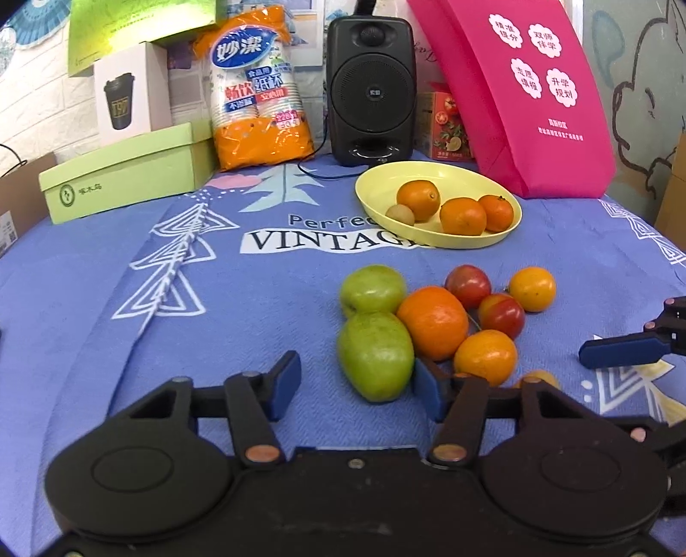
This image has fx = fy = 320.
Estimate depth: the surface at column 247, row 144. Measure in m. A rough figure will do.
The camera is 0.42 m from the surface at column 247, row 144.
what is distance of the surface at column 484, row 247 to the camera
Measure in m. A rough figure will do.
The surface at column 484, row 247 sits about 0.28 m away.
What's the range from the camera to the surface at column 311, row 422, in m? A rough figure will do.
Roughly 0.14 m from the viewpoint.
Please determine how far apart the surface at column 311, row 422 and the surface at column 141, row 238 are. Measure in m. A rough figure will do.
My estimate is 0.27 m.
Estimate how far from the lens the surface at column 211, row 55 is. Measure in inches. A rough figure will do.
About 14 in.
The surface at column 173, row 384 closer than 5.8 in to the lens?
yes
